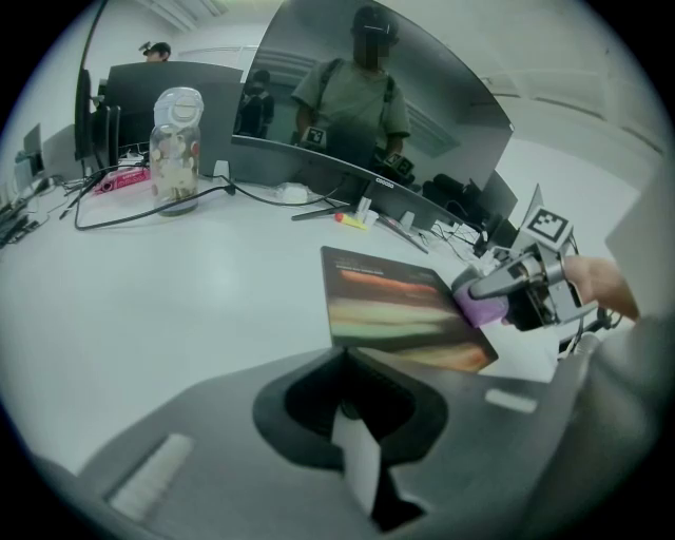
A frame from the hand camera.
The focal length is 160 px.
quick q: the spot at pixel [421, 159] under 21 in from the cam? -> Yes.
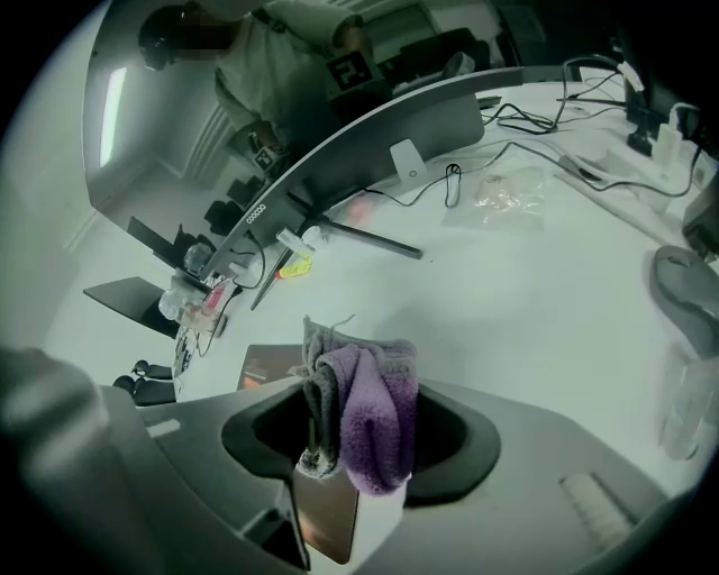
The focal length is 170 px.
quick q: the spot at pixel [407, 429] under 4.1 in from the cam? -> Yes.
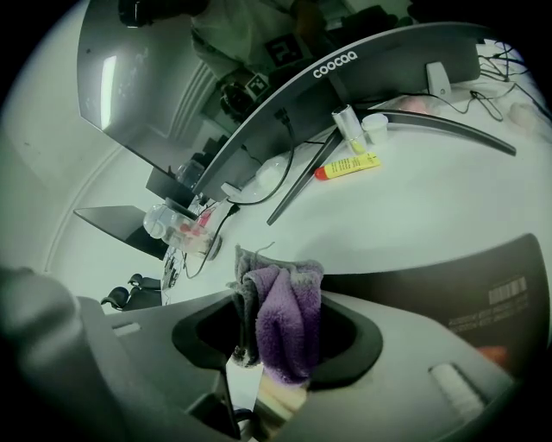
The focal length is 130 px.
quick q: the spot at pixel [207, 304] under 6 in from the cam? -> Yes.
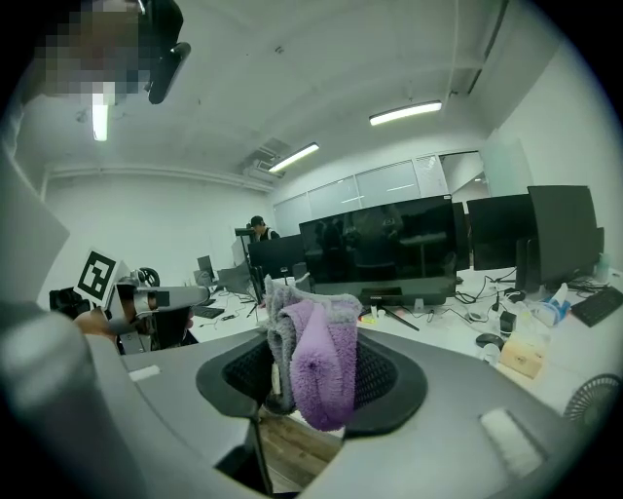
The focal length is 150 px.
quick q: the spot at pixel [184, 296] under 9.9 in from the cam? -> Yes.
